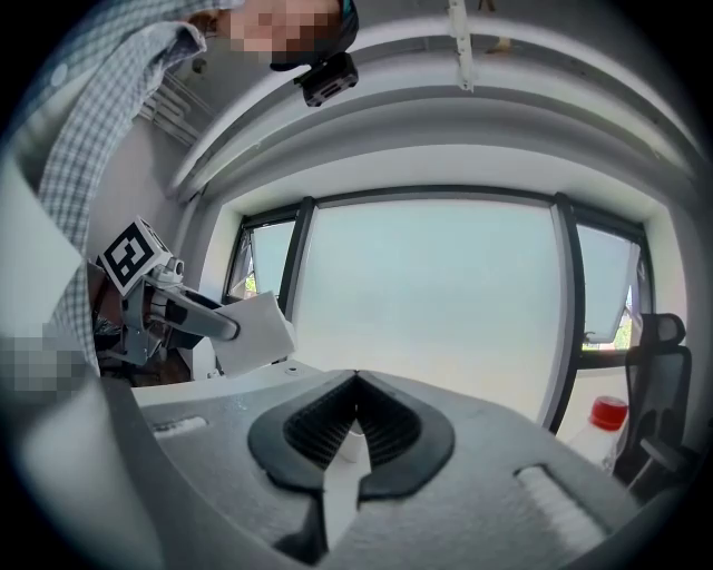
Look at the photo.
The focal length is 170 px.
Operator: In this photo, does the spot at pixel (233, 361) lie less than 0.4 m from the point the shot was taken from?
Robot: yep
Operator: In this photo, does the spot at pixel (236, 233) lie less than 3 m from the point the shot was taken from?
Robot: yep
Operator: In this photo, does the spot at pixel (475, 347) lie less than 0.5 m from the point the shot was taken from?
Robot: nope
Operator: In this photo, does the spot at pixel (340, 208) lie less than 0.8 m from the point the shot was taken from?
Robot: nope
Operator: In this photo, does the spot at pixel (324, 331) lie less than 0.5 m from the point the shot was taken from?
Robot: nope
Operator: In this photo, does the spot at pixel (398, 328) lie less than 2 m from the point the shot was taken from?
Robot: yep
